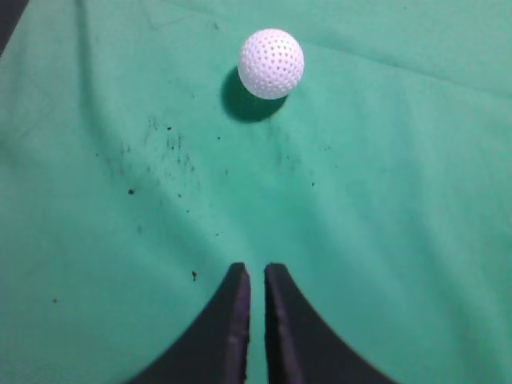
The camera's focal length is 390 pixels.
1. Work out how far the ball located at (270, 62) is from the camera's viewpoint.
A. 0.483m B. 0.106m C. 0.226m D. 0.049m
C
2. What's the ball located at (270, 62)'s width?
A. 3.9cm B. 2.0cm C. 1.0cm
A
